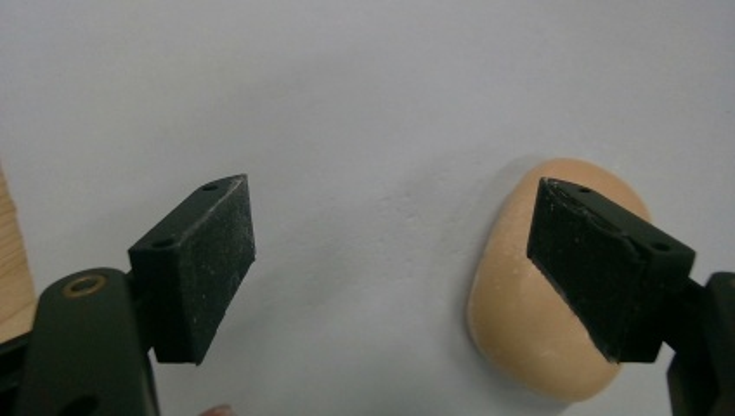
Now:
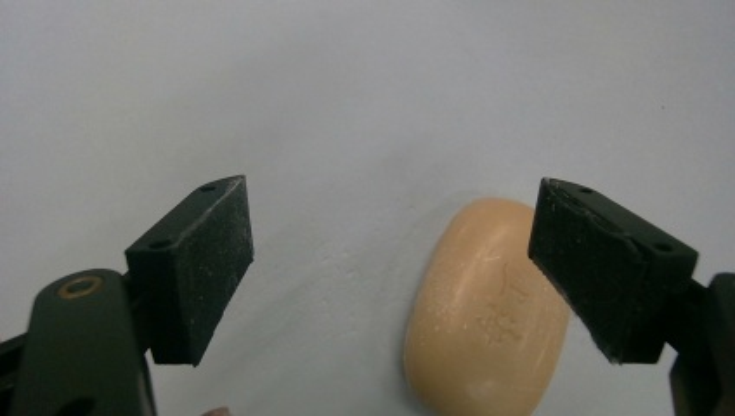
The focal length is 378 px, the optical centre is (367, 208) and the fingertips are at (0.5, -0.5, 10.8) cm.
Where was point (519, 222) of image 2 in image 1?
[599, 183]
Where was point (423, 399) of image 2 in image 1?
[490, 350]
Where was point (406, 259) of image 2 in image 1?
[470, 212]
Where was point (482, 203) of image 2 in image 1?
[556, 164]
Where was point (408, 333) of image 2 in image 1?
[476, 280]
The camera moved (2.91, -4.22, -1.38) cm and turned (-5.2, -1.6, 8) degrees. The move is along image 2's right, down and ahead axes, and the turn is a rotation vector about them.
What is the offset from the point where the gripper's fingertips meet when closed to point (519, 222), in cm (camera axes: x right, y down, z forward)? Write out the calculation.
Match in image 1: (599, 183)
Lens distortion: small
With the camera's turn undone = (599, 183) rotated by (5.2, 1.6, -8) degrees = (609, 114)
Shift in y = 114 − 222 = -108 px
Pixels from centre = 114 − 208 = -94 px
Depth = (focal length × move down − pixels from centre × move ahead) ÷ shift = (378 × (-4.22) − (-94) × (-1.38)) ÷ (-108) = (-1595.16 − 129.72) ÷ (-108) = -1724.88 ÷ (-108) = 16.0 cm
Right of the camera = (x − centre x) × depth ÷ focal length = (519 − 367) × 16.0 ÷ 378 = 6.4 cm
Down from the camera = (y − centre y) × depth ÷ focal length = (222 − 208) × 16.0 ÷ 378 = 0.6 cm
From the fingertips = (right, down, depth) − fingertips = (6.4, 0.6, 16.0) − (0.5, -0.5, 10.8) = (5.9, 1.1, 5.2) cm
Between the fingers? no
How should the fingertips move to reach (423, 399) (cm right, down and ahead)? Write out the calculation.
Match in image 1: (490, 350)
Lens distortion: small
With the camera's turn undone = (490, 350) rotated by (5.2, 1.6, -8) degrees = (514, 295)
Shift in y = 295 − 399 = -104 px
Pixels from centre = 295 − 208 = 87 px
Depth = (focal length × move down − pixels from centre × move ahead) ÷ shift = (378 × (-4.22) − 87 × (-1.38)) ÷ (-104) = (-1595.16 − (-120.06)) ÷ (-104) = -1475.1 ÷ (-104) = 14.2 cm
Right of the camera = (x − centre x) × depth ÷ focal length = (423 − 367) × 14.2 ÷ 378 = 2.1 cm
Down from the camera = (y − centre y) × depth ÷ focal length = (399 − 208) × 14.2 ÷ 378 = 7.2 cm
From the fingertips = (right, down, depth) − fingertips = (2.1, 7.2, 14.2) − (0.5, -0.5, 10.8) = (1.6, 7.7, 3.4) cm
Between the fingers? no
